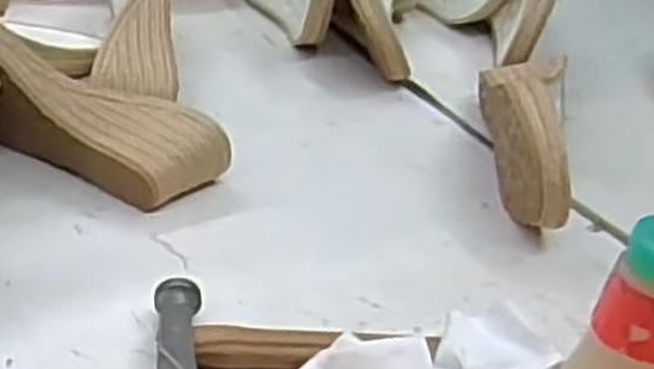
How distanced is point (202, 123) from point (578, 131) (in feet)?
1.186

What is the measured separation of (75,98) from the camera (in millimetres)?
633

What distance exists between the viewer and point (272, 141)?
0.724 metres

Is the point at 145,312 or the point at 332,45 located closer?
the point at 145,312

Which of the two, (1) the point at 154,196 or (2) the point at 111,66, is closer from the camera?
(1) the point at 154,196

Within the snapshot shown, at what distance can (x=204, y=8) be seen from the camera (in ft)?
3.081

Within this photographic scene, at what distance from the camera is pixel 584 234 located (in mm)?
661

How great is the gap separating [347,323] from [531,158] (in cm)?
17.2

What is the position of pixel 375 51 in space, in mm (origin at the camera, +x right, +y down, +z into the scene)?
(40, -113, 817)

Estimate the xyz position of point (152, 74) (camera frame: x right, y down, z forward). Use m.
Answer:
(-0.134, -0.084, 0.708)

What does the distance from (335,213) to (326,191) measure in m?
0.024

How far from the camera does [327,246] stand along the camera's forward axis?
0.629m

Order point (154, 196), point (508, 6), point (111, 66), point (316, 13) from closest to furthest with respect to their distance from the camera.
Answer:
point (154, 196), point (111, 66), point (316, 13), point (508, 6)

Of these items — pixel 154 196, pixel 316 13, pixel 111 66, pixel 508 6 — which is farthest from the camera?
pixel 508 6

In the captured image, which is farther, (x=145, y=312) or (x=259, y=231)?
(x=259, y=231)

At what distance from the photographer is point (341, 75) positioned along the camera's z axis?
33.24 inches

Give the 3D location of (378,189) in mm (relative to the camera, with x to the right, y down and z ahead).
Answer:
(36, 4, 692)

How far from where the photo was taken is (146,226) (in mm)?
604

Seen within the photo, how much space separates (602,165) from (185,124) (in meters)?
0.350

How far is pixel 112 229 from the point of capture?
596 millimetres

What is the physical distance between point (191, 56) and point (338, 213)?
24.9 centimetres

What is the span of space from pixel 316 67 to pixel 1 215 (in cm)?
35.4

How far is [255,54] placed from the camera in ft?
2.804
